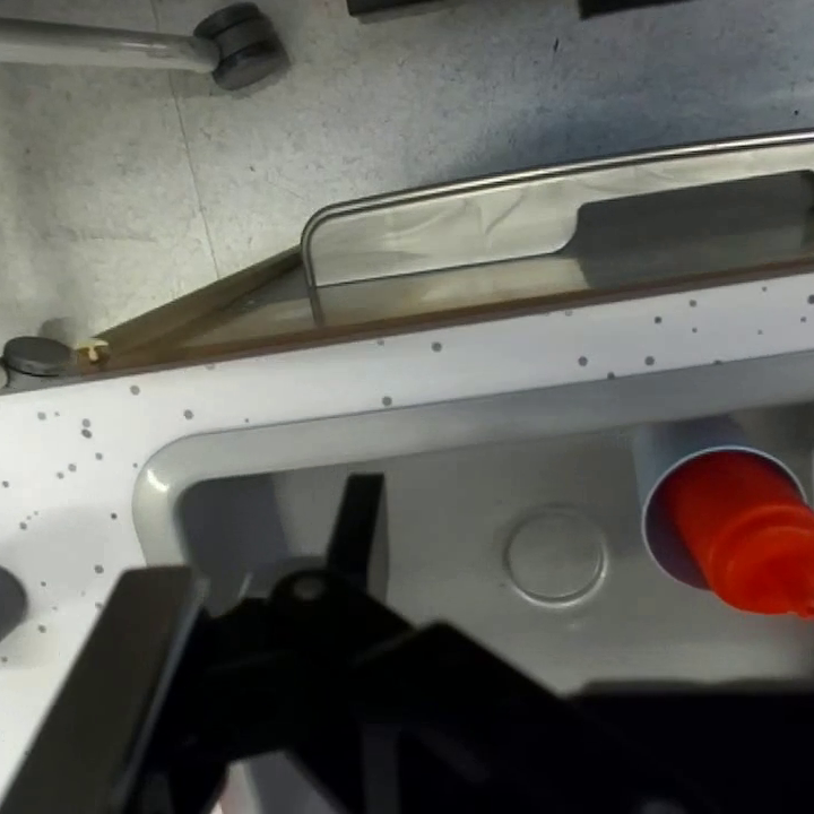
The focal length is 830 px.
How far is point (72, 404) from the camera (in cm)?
25.6
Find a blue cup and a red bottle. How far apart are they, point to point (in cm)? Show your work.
Blue cup: at (683, 435), depth ≈ 25.5 cm
Red bottle: at (758, 531), depth ≈ 21.7 cm
Difference across the image ≈ 2.6 cm
Depth difference = 25.5 - 21.7 = 3.8 cm
Straight-line distance = sqrt(difference across the image^2 + depth difference^2) = sqrt(2.6^2 + 3.8^2) = 4.6 cm
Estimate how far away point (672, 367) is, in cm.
23.4
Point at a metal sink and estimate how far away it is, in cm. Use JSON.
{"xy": [543, 412], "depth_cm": 23.9}
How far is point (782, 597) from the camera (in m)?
0.214
